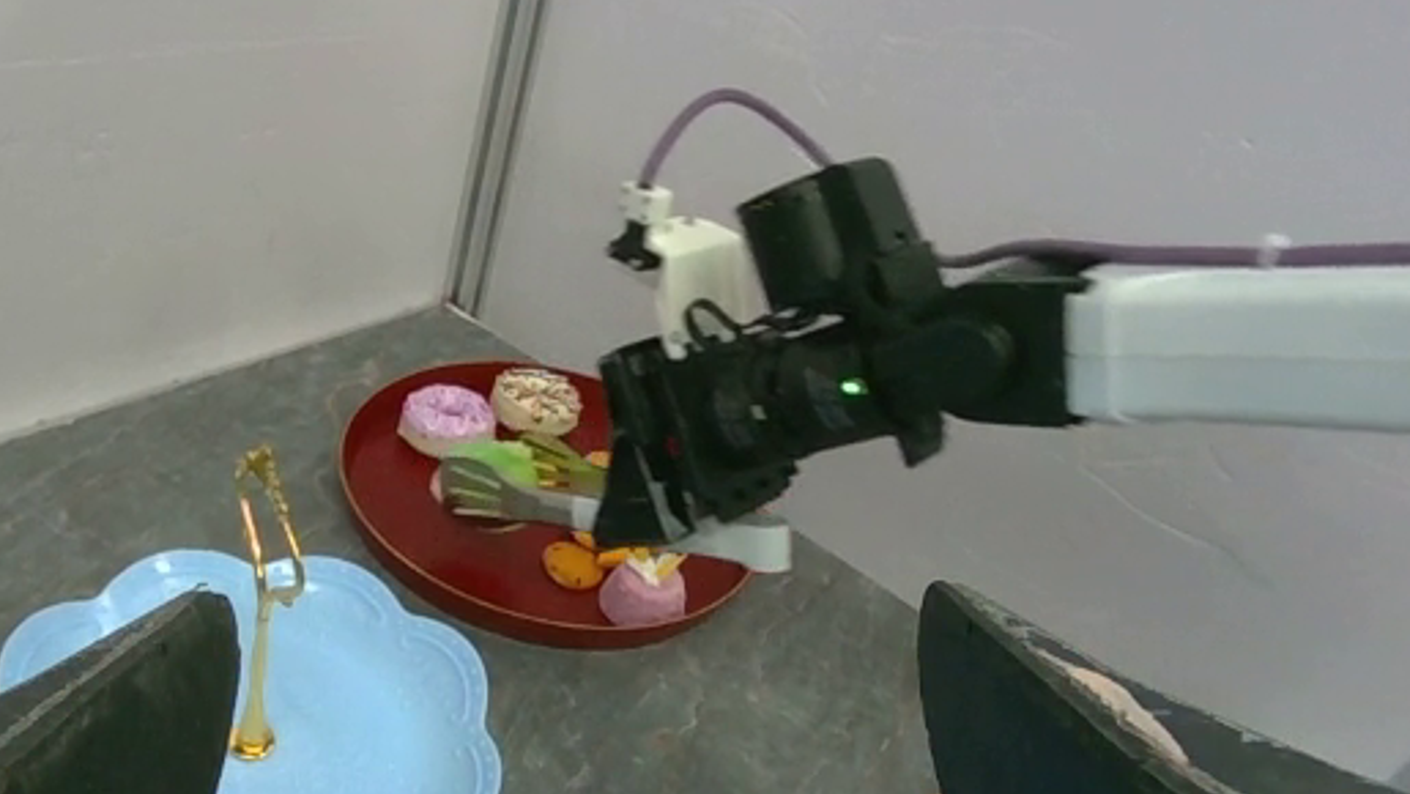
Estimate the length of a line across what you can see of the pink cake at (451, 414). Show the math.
Actual span: about 6.8 cm
Edge pixels: (401, 432), (487, 402)
Apparent span = sqrt((487 - 401)^2 + (432 - 402)^2) = 91 px
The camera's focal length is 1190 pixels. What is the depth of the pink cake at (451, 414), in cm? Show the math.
Distance = focal length * actual span / apparent span = 1190 * 6.8 / 91 = 88.9 cm
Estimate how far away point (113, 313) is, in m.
0.807
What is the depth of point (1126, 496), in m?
0.773
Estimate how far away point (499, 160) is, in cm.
101.1
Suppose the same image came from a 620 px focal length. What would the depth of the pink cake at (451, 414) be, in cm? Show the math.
Distance = focal length * actual span / apparent span = 620 * 6.8 / 91 = 46.3 cm
